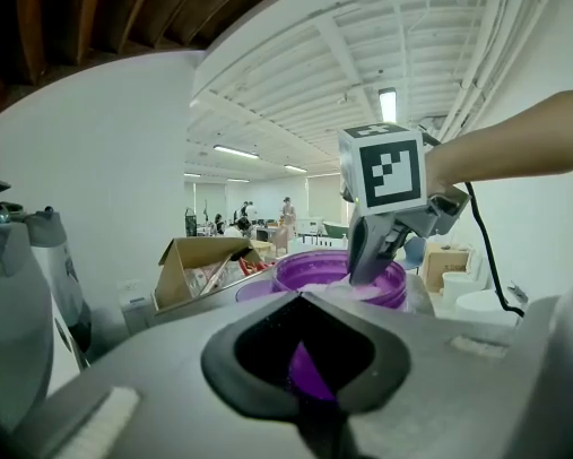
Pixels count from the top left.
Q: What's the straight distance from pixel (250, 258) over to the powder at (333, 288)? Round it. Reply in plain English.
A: The powder at (333, 288) lies at a distance from pixel (250, 258) of about 1.0 m.
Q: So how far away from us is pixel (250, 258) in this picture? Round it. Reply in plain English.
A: Pixel (250, 258) sits 1.1 m from the camera.
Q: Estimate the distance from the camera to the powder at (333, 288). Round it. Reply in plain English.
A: The camera depth at the powder at (333, 288) is 0.2 m.
